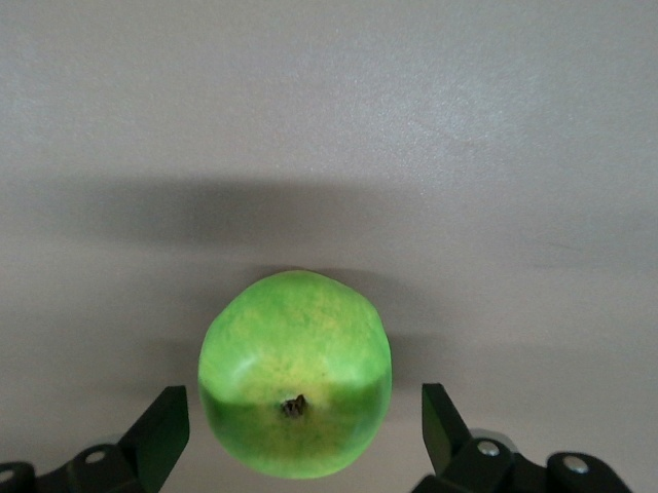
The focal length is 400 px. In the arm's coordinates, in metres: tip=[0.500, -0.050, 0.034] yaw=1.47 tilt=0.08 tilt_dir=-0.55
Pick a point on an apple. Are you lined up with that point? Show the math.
Apple: pixel (295, 356)
Going straight down, the gripper lands at: (305, 392)
Gap right in the image ~ -0.001 m
Gap up in the image ~ 0.029 m
Image right, in the arm's axes = (cos(yaw), sin(yaw)) = (cos(1.47), sin(1.47)) = (0.101, 0.995)
Image up, in the arm's axes = (-sin(yaw), cos(yaw)) = (-0.995, 0.101)
Move = gap right * image right + gap up * image up = -0.001 * (0.101, 0.995) + 0.029 * (-0.995, 0.101) = (-0.029, 0.002) m
Target = tip + move = (0.500, -0.050) + (-0.029, 0.002) = (0.471, -0.048) m
Length of the move = sqrt((-0.029)**2 + 0.002**2) = 0.029 m
Lined up (within 0.02 m)? 0.029 >= 0.02, so no
